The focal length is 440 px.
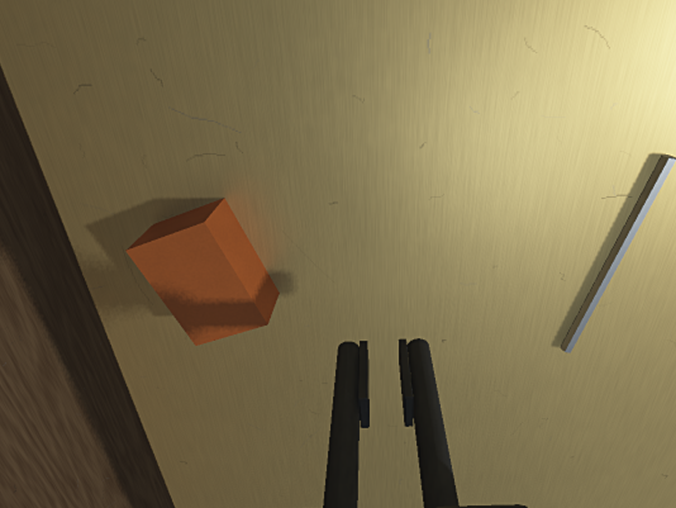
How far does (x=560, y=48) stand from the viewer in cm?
11.6

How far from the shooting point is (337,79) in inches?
4.97

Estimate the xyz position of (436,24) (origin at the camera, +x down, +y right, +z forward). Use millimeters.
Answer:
(-63, 27, 116)

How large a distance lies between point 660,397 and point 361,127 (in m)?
0.167

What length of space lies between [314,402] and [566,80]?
15.7cm

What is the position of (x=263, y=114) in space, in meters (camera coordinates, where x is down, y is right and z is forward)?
(-0.043, -0.022, 0.134)

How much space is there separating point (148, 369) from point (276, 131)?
122mm

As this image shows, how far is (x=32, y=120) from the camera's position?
0.142 m

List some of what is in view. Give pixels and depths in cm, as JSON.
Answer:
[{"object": "block", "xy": [206, 273], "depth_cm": 14.2}]

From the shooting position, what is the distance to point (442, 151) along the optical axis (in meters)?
0.134

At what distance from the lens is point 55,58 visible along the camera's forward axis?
13.2cm

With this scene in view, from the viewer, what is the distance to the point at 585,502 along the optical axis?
215mm

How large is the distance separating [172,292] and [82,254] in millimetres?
45

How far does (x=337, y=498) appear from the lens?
3.31 inches

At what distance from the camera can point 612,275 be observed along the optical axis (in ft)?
0.476
